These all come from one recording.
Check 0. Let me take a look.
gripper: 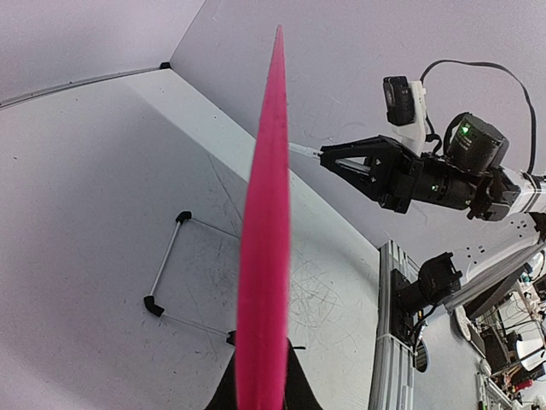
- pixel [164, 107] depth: 532 mm
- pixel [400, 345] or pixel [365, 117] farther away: Pixel [365, 117]
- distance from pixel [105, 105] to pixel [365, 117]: 525 mm
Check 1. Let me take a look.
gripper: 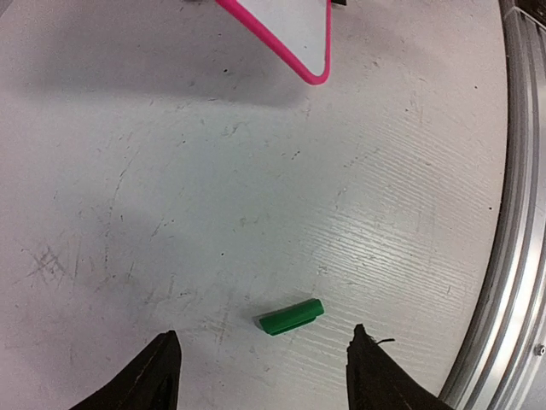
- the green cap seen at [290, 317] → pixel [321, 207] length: 77 mm
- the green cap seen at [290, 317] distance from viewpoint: 178 mm
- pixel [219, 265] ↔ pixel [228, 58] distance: 167 mm
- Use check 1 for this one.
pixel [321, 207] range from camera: 199 mm
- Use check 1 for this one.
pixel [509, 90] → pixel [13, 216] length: 516 mm
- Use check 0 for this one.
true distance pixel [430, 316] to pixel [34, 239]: 823 mm
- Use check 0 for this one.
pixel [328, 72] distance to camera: 583 mm
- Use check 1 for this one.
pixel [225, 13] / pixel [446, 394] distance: 386 mm
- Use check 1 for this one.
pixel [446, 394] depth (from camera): 166 mm
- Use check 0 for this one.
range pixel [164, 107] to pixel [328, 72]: 354 mm
